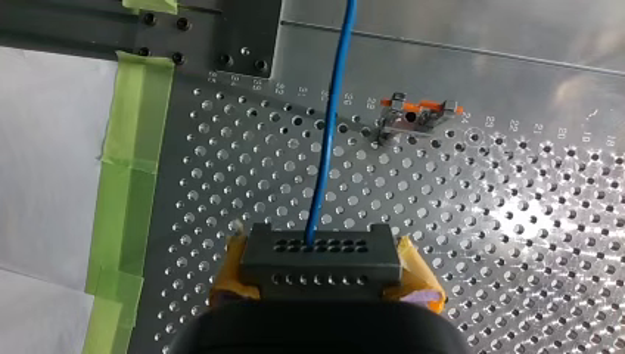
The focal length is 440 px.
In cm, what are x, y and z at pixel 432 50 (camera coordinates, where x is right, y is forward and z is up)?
(10.0, 37.5, 11.7)

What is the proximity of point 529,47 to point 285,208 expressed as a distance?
0.804 ft

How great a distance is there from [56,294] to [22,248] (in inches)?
2.04

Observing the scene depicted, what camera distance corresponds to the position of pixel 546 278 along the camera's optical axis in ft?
1.235

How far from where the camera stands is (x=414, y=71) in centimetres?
37.7

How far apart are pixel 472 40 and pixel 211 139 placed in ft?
0.778

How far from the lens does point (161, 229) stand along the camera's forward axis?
394mm

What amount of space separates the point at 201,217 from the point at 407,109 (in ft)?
0.764

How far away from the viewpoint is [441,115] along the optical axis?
222 millimetres

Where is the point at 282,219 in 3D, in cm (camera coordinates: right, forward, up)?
(-2.8, 38.8, -2.6)

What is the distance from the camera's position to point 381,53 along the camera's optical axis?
0.378 meters

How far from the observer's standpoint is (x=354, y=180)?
38.4 cm

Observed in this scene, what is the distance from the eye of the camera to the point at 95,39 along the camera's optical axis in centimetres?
40.1

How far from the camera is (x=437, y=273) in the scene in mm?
381

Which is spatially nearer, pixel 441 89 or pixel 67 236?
pixel 441 89
